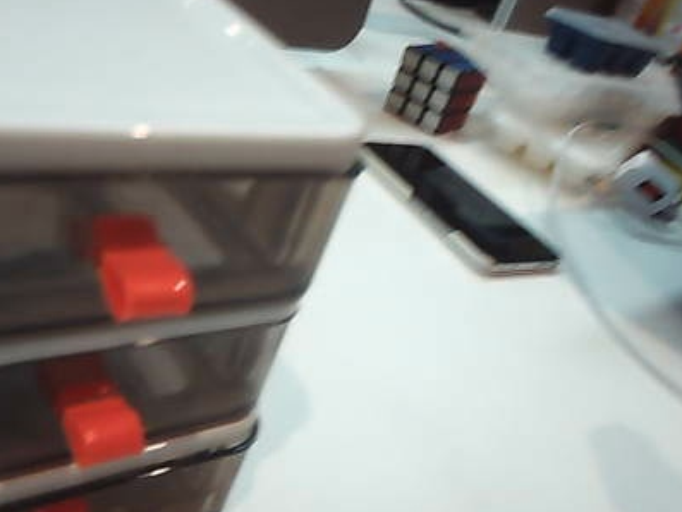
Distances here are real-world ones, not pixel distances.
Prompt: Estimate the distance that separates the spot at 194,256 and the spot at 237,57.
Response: around 2.2 in

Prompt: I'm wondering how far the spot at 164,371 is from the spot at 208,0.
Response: around 4.5 in

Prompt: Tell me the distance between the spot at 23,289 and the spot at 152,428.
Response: around 2.8 in

